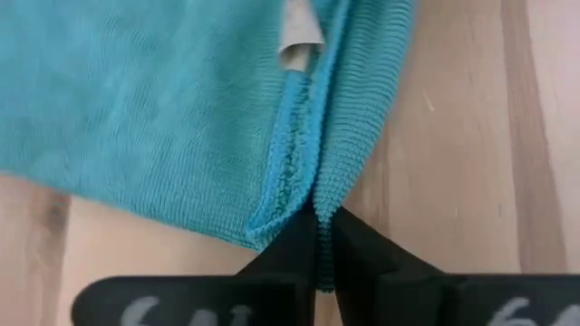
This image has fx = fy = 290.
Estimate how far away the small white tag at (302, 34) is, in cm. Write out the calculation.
Actual size ~ 1.6 cm
Endpoints: (282, 32), (323, 38)
Apparent size = sqrt((323 - 282)**2 + (38 - 32)**2) = 41 px
Distance = focal length * actual size / apparent size = 290 * 1.6 / 41 = 11.3 cm
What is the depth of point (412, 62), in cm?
11.0
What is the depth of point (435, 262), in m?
0.101
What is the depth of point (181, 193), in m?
0.107
